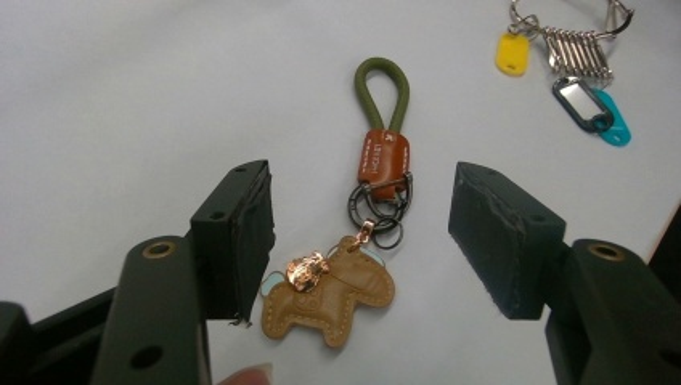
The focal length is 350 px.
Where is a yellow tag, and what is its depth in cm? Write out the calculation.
Location: (514, 44)
Edge pixels: (497, 51), (527, 56)
Span in the image = √((527 - 497)² + (56 - 51)²) = 30 px
True span ≈ 2.2 cm
Depth = focal length · true span / span in the image = 350 · 2.2 / 30 = 25.7 cm
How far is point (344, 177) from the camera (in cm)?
18.6
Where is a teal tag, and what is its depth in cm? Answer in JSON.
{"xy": [617, 135], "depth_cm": 22.5}
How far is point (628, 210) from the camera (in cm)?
20.0
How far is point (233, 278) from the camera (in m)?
0.077
